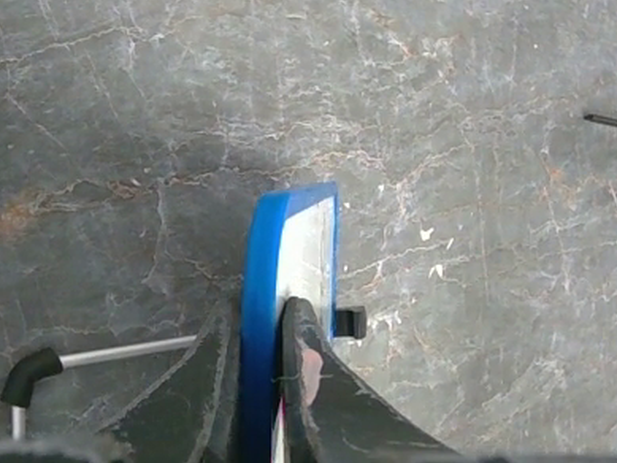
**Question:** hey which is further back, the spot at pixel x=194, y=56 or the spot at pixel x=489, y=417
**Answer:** the spot at pixel x=489, y=417

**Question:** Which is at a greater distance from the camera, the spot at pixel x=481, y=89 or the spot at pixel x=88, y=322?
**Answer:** the spot at pixel x=481, y=89

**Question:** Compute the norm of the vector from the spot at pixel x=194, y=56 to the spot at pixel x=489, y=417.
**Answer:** 12.0 inches

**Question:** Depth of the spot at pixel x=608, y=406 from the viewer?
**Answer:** 22.0 inches

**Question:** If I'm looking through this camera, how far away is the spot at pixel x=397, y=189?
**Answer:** 14.9 inches

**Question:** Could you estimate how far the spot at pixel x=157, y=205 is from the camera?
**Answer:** 11.3 inches

